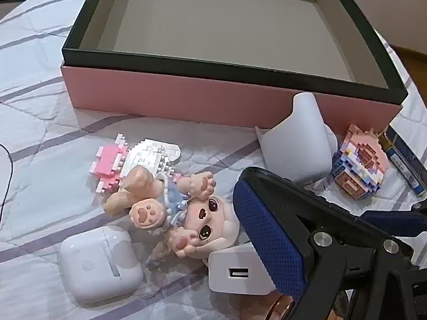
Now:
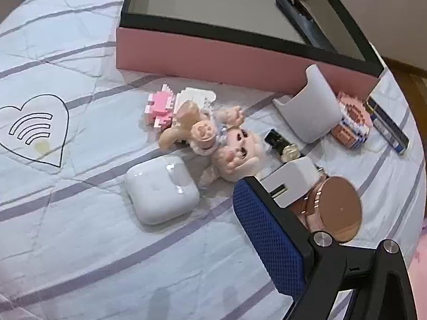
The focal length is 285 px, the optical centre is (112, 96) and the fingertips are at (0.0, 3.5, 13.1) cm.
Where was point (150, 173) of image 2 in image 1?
[83, 251]
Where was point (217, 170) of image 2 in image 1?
[169, 248]
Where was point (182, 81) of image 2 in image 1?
[147, 123]
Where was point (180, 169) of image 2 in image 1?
[120, 247]
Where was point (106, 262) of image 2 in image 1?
out of view
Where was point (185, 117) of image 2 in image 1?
[132, 187]
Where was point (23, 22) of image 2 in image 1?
out of view
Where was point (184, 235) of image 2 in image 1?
[123, 315]
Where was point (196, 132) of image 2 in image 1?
[135, 216]
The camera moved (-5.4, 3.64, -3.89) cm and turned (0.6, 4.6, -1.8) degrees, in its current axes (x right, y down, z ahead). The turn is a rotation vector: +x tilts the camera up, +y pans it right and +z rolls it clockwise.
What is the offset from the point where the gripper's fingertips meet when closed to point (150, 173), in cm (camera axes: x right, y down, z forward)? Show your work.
In image 1: (83, 251)
Lens distortion: noticeable, but triangulation still works here
Corrected for the turn = (83, 251) rotated by (-0.6, -4.6, 1.8) degrees = (54, 255)
Shift in x = 54 − 150 = -96 px
Pixels from centre = 54 − 112 = -58 px
Depth = (focal length × move right − pixels from centre × move ahead) ÷ shift = (285 × (-5.4) − (-58) × (-3.89)) ÷ (-96) = (-1539 − 225.62) ÷ (-96) = -1764.62 ÷ (-96) = 18.4 cm
Right of the camera = (x − centre x) × depth ÷ focal length = (150 − 112) × 18.4 ÷ 285 = 2.5 cm
Down from the camera = (y − centre y) × depth ÷ focal length = (173 − 96) × 18.4 ÷ 285 = 5.0 cm
From the fingertips = (right, down, depth) − fingertips = (2.5, 5.0, 18.4) − (0.0, 3.5, 13.1) = (2.5, 1.5, 5.3) cm
Is that point where the fingertips would close? no
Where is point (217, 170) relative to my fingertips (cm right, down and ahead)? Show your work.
In image 1: (169, 248)
Lens distortion: too large to triangulate
Estimated depth ≈ 18.4 cm
Right of the camera ≈ 7.3 cm
Down from the camera ≈ 5.1 cm
From the fingertips = (right, down, depth) − fingertips = (7.3, 5.1, 18.4) − (0.0, 3.5, 13.1) = (7.3, 1.6, 5.3) cm
Is that point where the fingertips would close? no
